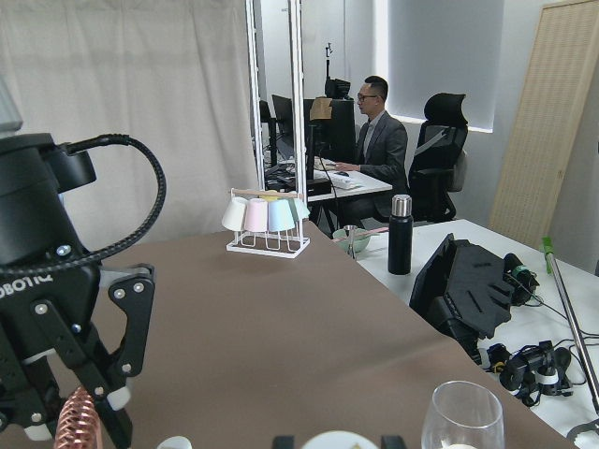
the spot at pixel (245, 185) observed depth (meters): 2.0
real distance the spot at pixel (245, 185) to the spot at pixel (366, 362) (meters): 1.4
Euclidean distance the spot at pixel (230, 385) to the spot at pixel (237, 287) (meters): 0.4
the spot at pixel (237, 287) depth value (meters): 1.1
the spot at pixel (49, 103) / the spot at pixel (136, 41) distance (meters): 0.4
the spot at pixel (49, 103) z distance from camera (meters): 1.7
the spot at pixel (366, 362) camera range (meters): 0.8
